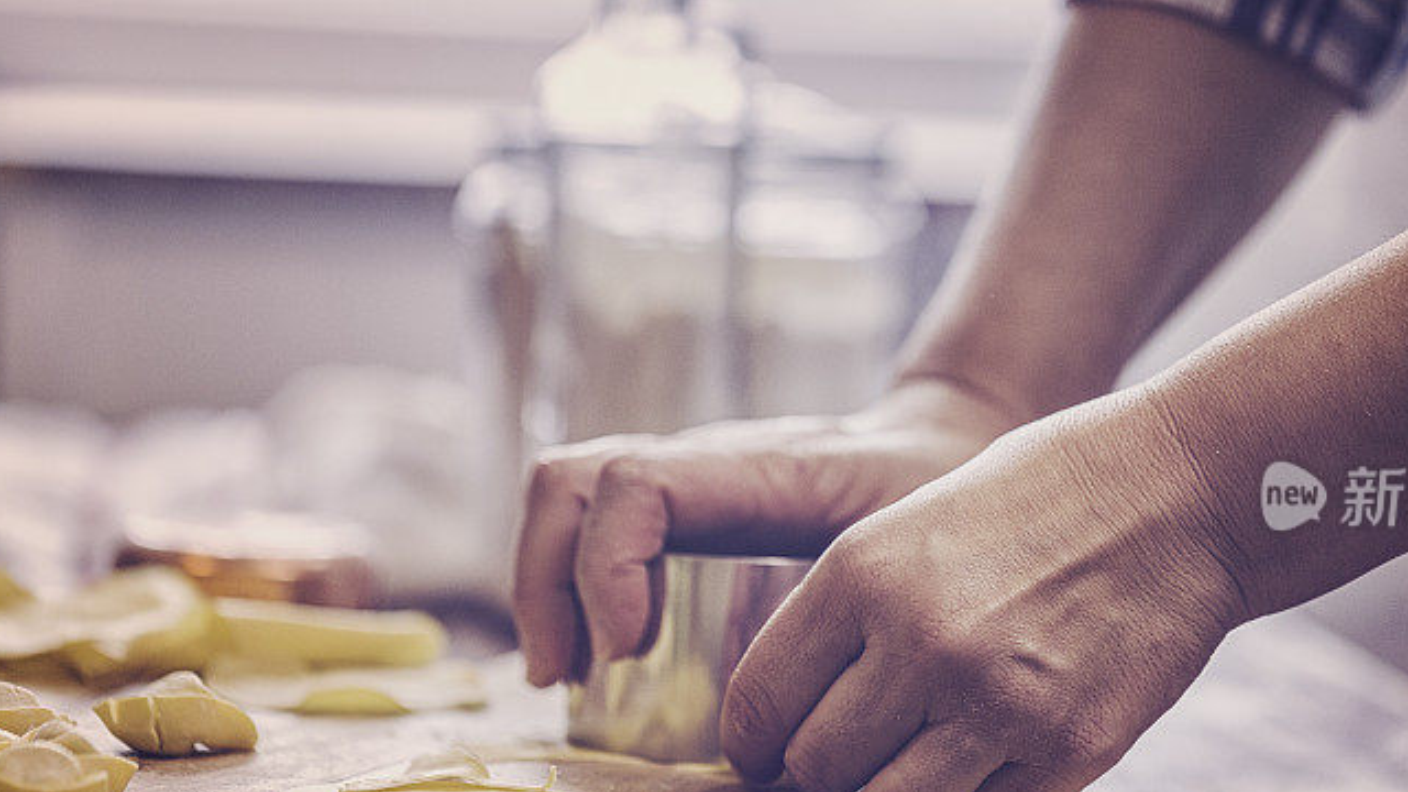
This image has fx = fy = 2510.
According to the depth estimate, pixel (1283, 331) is 19.3 in from the camera.
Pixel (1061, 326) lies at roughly 25.4 in from the camera.
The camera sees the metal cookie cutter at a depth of 21.9 in.
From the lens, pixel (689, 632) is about 21.7 in away.
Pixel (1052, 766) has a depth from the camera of 19.7 in.
